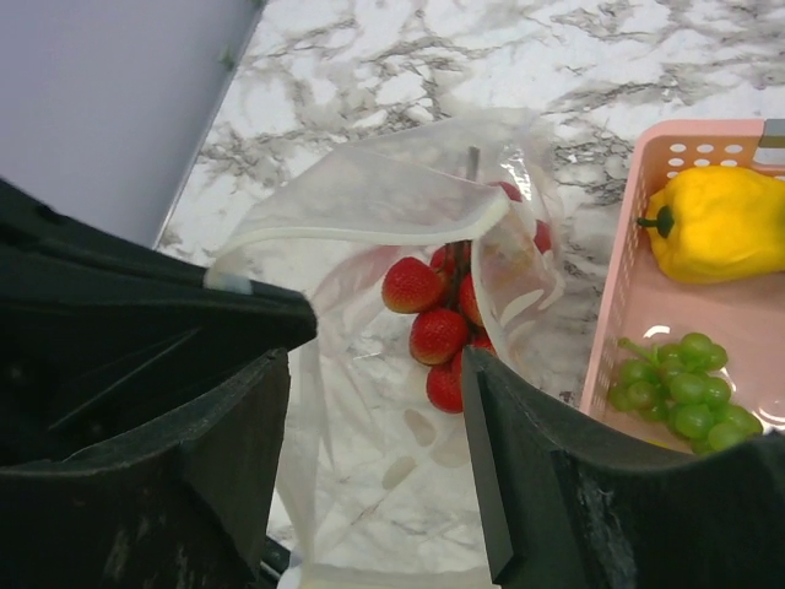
forward reach from fingertips to the pink slotted plastic basket at (647,307) (cm)	13.5
the pink slotted plastic basket at (647,307) left/right of gripper	right
